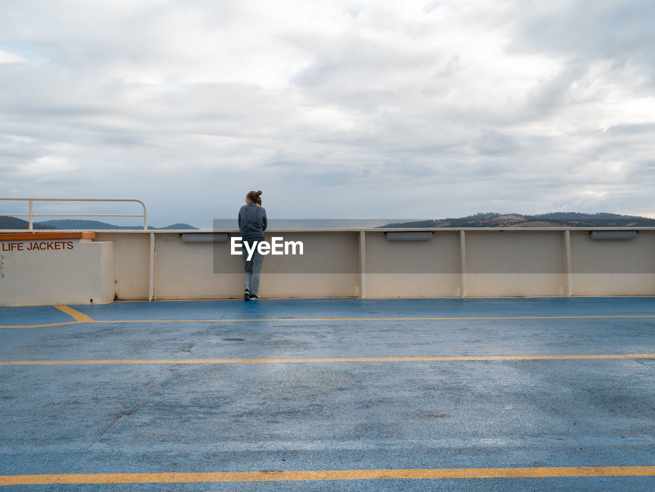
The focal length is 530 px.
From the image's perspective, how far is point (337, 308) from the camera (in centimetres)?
864

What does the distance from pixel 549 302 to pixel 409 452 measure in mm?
7569

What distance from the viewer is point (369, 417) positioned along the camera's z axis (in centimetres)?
321

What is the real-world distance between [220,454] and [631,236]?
10.2m

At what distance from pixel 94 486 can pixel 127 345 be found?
3.34 meters

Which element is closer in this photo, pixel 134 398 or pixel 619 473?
pixel 619 473

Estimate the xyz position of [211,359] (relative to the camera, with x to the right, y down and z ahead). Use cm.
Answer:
(-106, 103, 485)

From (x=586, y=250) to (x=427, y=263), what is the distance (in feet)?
10.4

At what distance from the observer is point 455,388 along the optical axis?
3835 mm

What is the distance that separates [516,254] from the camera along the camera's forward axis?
1056 centimetres

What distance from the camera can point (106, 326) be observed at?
6.91 m

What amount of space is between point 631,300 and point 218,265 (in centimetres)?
773

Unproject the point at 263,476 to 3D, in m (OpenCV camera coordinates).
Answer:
(-0.30, 1.06, 2.46)

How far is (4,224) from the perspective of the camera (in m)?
10.6

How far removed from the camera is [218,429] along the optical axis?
3035 mm

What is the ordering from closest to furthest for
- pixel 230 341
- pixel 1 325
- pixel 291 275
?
pixel 230 341, pixel 1 325, pixel 291 275

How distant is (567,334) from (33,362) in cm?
546

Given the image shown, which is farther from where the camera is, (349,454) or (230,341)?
(230,341)

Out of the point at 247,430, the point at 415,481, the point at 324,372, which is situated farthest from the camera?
the point at 324,372

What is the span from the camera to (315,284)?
10.5 metres

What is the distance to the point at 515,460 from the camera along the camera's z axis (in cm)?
261

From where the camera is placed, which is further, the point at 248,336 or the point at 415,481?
the point at 248,336

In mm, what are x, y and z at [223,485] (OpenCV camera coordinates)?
(-461, 1063, 2366)
